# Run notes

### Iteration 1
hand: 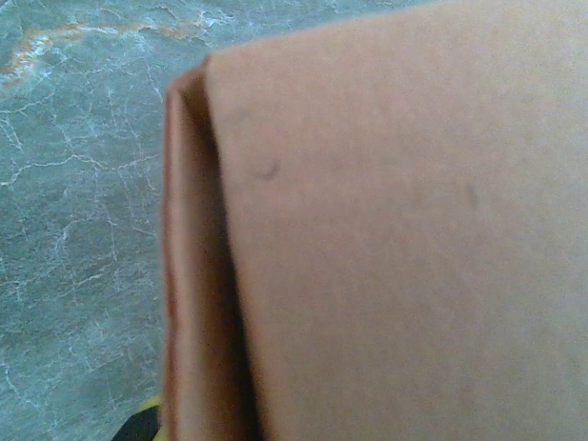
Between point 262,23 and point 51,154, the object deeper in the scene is point 262,23.

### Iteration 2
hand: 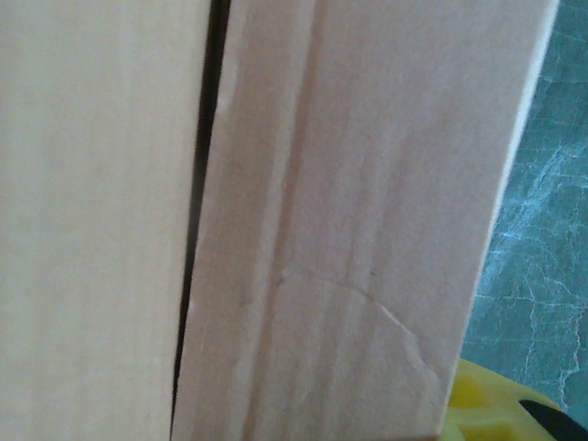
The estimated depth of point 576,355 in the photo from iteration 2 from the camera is 15.5 centimetres.
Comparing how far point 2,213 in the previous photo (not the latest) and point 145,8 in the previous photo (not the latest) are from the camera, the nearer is point 2,213 in the previous photo (not the latest).

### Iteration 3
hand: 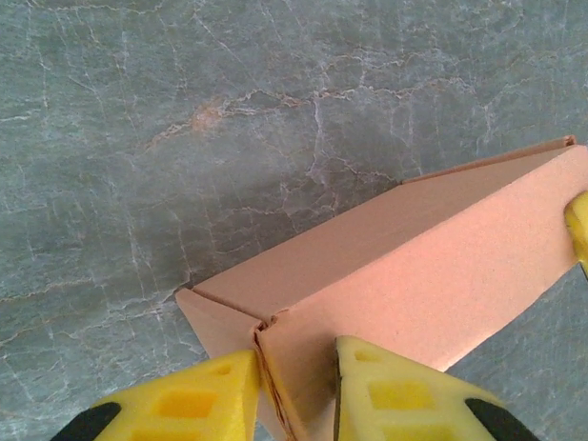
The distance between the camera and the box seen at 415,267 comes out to 11.2 centimetres.
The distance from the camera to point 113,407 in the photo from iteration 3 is 6.3 centimetres.
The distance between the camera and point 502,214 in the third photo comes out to 12.7 centimetres.
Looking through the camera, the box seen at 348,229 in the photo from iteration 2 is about 4.7 centimetres away.
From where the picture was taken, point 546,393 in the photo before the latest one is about 15.7 centimetres away.
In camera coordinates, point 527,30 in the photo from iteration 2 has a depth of 4.1 centimetres.
